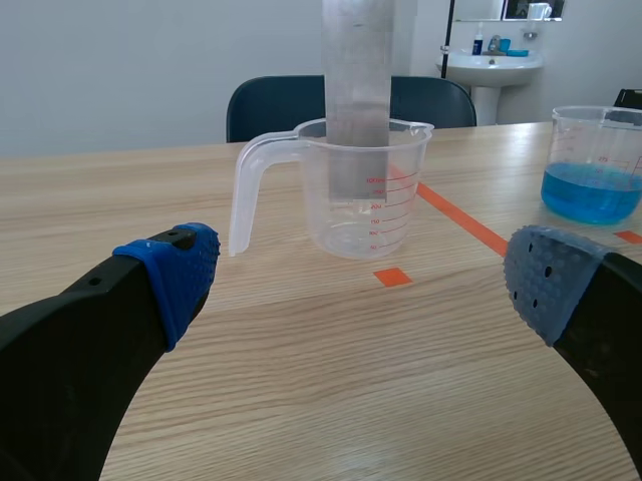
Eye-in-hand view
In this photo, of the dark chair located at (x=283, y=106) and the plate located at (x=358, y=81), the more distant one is the dark chair.
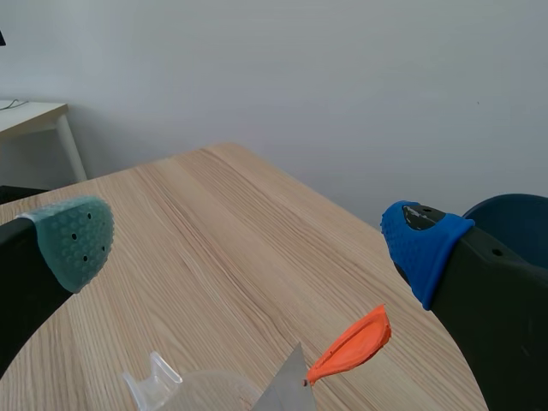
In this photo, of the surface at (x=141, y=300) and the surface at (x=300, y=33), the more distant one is the surface at (x=300, y=33).
